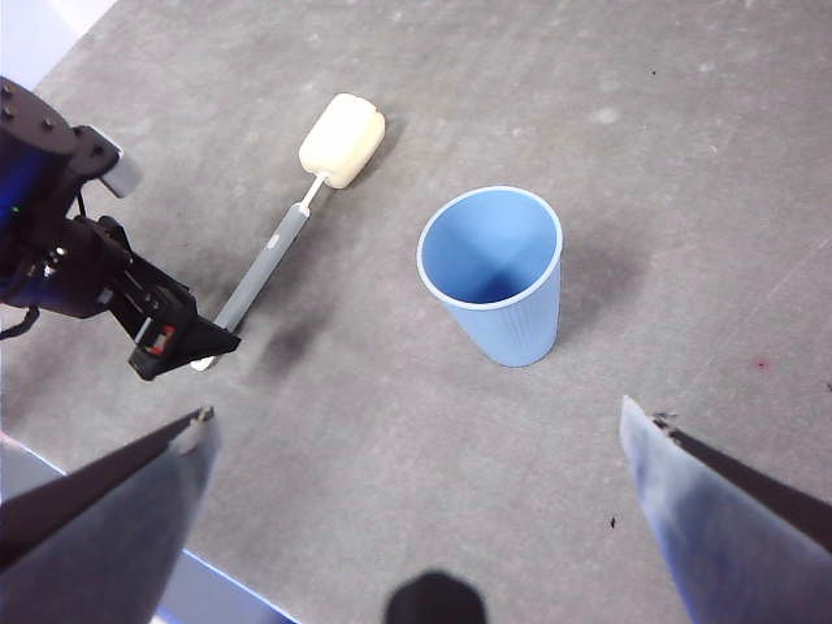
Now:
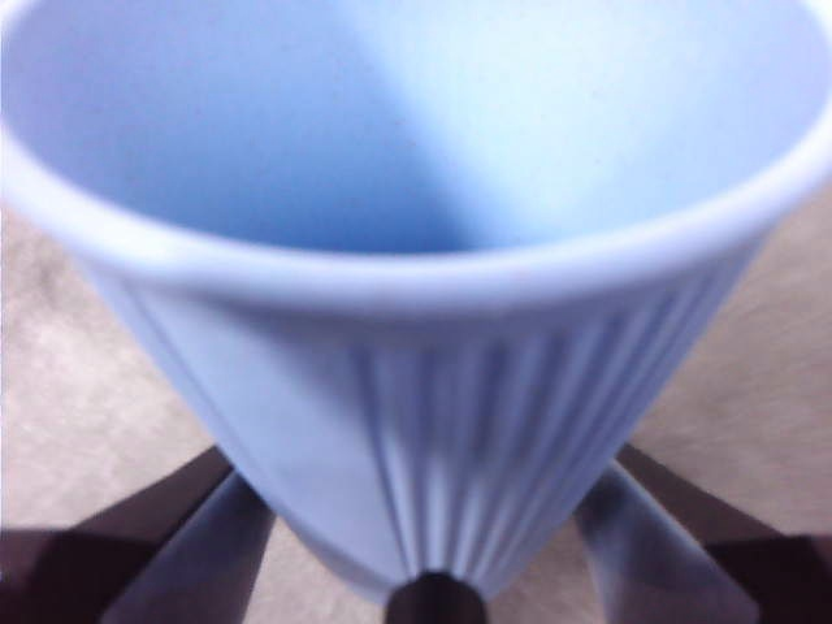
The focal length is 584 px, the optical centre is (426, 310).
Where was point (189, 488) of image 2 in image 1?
on the gripper
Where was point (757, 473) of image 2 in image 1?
[598, 302]
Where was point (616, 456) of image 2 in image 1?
on the gripper
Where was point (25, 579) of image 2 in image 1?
on the gripper
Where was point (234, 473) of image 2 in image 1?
on the gripper
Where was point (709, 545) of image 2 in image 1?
on the gripper
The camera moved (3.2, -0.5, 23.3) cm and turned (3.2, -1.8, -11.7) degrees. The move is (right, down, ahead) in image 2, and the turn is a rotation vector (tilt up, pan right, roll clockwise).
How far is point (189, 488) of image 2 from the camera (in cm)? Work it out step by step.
Match in image 1: it moves with the camera, so can't triangulate
Depth by eye ≈ 9.2 cm
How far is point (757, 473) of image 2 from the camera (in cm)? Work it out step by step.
Match in image 1: (598, 302)
Lens distortion: small
With the camera's turn undone = (598, 302) rotated by (-3.2, 1.8, 11.7) degrees = (613, 372)
Disparity in x = 613 - 757 = -144 px
Pixels from centre = 613 - 426 = 187 px
Depth = (focal length · move right - pixels from centre · move ahead) / disparity = (584 · 3.2 - 187 · 23.3) / (-144) = (1868.8 - 4357.1) / (-144) = -2488.3 / (-144) = 17.3 cm
